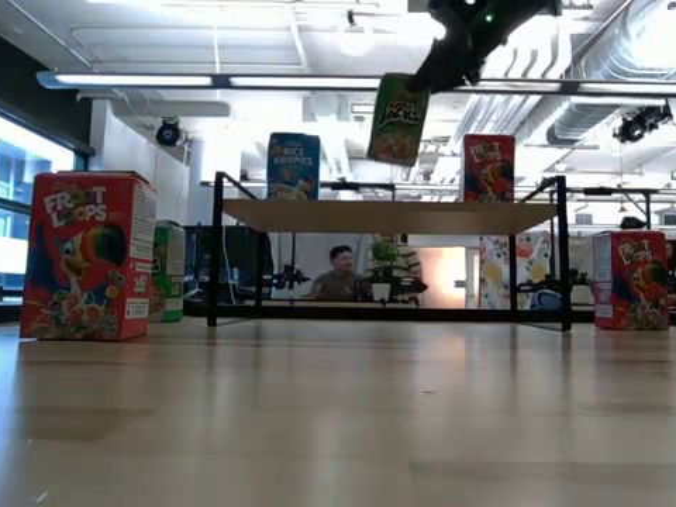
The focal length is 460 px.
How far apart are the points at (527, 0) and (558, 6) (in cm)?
4.0
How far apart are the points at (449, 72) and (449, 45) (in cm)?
3.4
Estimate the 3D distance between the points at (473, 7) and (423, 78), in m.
0.11
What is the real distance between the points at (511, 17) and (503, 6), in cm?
1.8
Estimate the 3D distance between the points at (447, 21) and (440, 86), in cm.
12.5
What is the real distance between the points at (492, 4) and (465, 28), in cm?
8.8
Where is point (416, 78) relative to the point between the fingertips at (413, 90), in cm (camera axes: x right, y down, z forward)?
0.2, -0.8, -2.8
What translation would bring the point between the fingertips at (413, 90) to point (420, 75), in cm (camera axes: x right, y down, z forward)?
0.7, -1.0, -3.2
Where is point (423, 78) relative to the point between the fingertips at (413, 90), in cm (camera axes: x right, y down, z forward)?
1.1, -0.6, -3.3
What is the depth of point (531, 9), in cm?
59.7
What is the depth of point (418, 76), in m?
0.64
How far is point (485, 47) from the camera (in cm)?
61.6
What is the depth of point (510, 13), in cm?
59.5
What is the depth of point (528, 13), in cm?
60.0
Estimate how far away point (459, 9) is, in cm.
61.0
